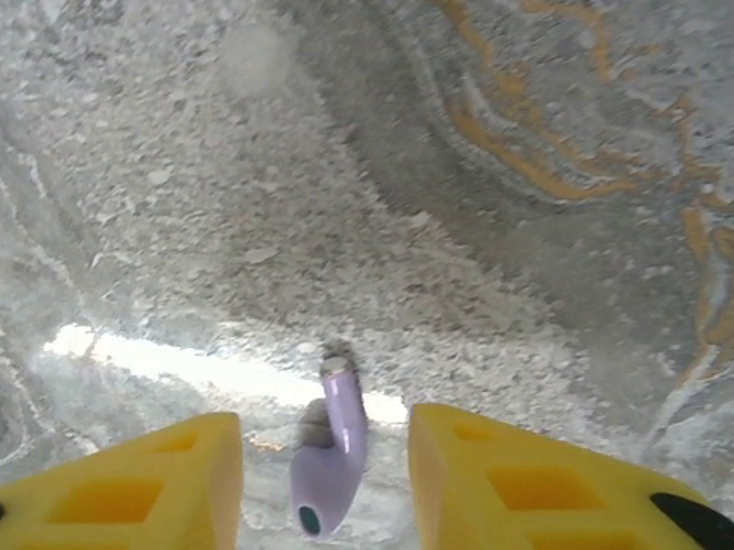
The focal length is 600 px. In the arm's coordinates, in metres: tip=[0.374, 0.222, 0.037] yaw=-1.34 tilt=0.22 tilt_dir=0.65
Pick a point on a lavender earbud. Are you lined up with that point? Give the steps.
Lavender earbud: at (332, 450)
Spot straight below the gripper: (333, 369)
Error right in the image ≈ -0.001 m
Error up in the image ≈ -0.017 m
Image right, in the arm's axes = (cos(yaw), sin(yaw)) = (cos(-1.34), sin(-1.34)) = (0.229, -0.973)
Image up, in the arm's axes = (-sin(yaw), cos(yaw)) = (0.973, 0.229)
Move = error right × image right + error up × image up = -0.001 × (0.229, -0.973) + (-0.017) × (0.973, 0.229) = (-0.017, -0.003) m
Target = tip + move = (0.374, 0.222) + (-0.017, -0.003) = (0.357, 0.219) m
Length of the move = √((-0.017)² + (-0.003)²) = 0.017 m
Lined up (within 0.02 m)? 0.017 < 0.02, so yes
